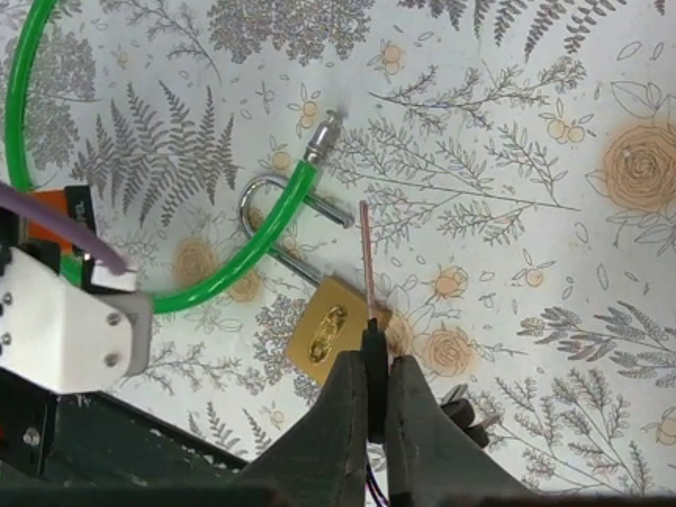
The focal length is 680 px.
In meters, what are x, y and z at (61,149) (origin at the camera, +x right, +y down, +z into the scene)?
(-0.208, -0.078, 0.530)

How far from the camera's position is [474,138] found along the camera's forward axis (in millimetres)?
365

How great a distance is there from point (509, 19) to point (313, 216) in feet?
0.519

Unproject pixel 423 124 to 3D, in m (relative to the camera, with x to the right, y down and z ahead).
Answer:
(0.048, -0.072, 0.381)

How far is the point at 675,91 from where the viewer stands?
31.4 cm

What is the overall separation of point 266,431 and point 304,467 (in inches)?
14.58

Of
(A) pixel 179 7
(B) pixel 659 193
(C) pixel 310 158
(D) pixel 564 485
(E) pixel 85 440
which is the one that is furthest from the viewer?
(E) pixel 85 440

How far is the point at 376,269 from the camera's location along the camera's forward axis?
39.7 centimetres

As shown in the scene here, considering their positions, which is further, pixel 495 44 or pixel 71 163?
pixel 71 163

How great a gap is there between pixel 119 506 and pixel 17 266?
32.4cm

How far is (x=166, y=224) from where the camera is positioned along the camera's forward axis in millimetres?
479

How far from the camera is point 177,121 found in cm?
47.2

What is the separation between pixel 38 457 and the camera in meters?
0.543

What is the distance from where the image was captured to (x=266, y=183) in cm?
43.5

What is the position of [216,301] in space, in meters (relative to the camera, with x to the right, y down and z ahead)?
(-0.080, 0.032, 0.458)

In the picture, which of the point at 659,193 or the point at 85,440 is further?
the point at 85,440

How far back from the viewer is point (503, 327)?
14.14 inches

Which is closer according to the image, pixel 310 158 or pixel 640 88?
pixel 640 88

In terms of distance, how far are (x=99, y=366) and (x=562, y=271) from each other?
9.14 inches

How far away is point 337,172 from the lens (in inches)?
16.10

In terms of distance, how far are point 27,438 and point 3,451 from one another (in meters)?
0.033

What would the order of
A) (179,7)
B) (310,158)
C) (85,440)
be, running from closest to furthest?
(310,158)
(179,7)
(85,440)

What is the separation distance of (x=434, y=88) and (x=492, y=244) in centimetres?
9.3
